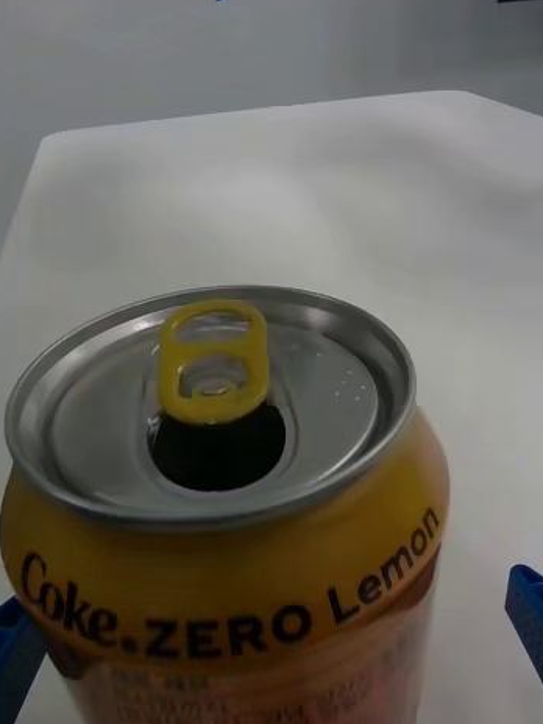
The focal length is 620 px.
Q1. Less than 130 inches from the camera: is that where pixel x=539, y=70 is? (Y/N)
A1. Y

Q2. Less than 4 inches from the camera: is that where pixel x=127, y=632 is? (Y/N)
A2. Y

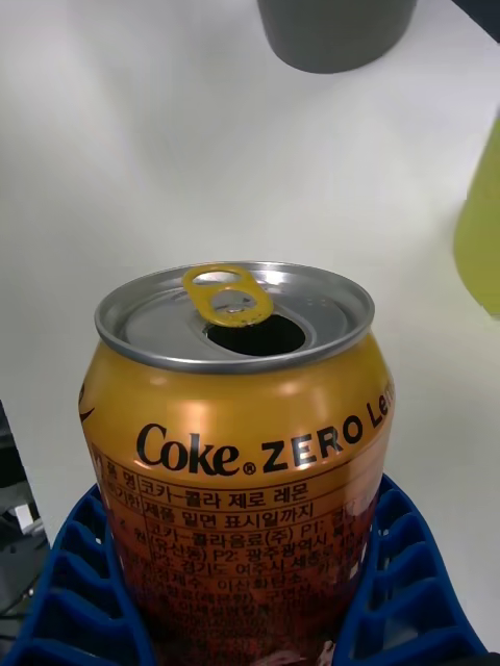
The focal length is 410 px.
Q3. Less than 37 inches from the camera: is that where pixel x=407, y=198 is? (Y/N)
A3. Y

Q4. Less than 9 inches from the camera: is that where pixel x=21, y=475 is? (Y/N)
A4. N

